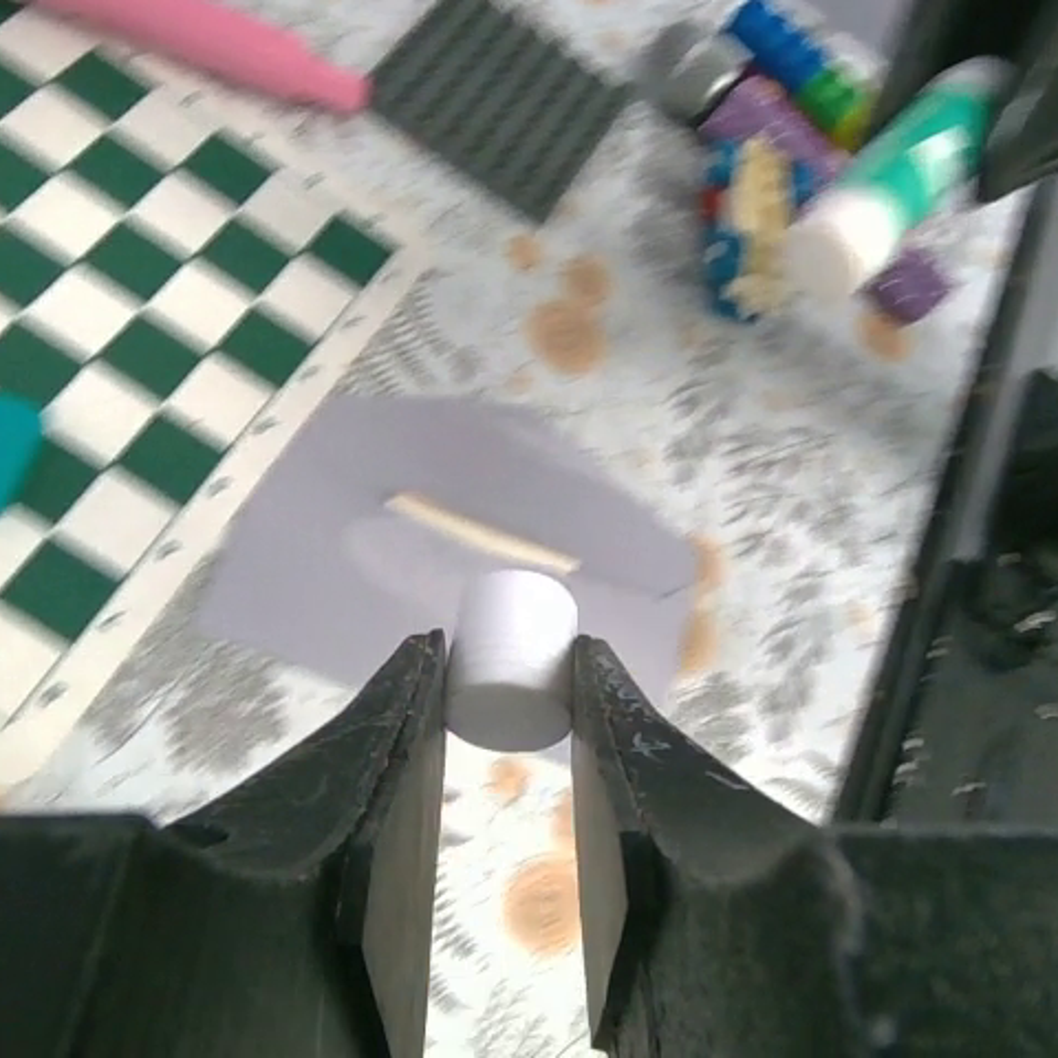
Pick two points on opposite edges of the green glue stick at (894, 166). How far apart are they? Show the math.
Real size: about 1.9 cm
Endpoints: (868, 141), (935, 205)
Size in the image = sqrt((935 - 868)^2 + (205 - 141)^2) = 93 px
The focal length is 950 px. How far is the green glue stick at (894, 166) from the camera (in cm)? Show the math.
Depth = focal length * real size / size in the image = 950 * 1.9 / 93 = 19.4 cm
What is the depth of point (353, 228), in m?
0.50
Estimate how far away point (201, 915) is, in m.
0.04
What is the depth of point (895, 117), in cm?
20.6
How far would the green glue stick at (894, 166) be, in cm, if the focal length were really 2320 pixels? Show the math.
Depth = focal length * real size / size in the image = 2320 * 1.9 / 93 = 47.4 cm
